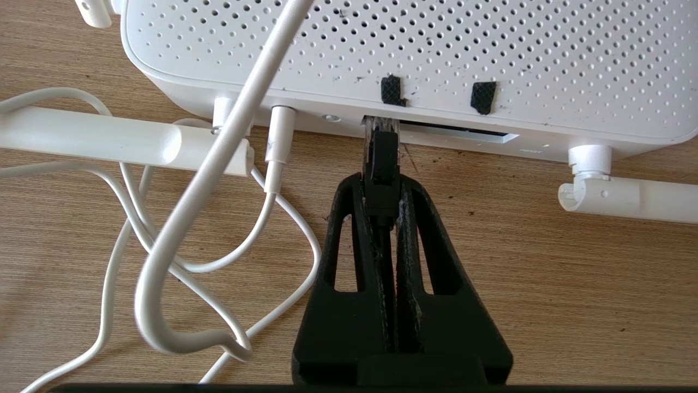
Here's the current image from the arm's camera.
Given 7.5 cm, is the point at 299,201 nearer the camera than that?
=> Nope.
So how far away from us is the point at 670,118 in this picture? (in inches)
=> That's 4.8 in.
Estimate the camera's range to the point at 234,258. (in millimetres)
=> The camera is 123 mm from the point at 234,258.
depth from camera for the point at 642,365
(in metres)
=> The point at 642,365 sits about 0.148 m away.
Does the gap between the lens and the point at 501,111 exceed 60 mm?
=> Yep.
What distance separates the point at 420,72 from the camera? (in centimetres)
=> The camera is 11.7 cm from the point at 420,72.
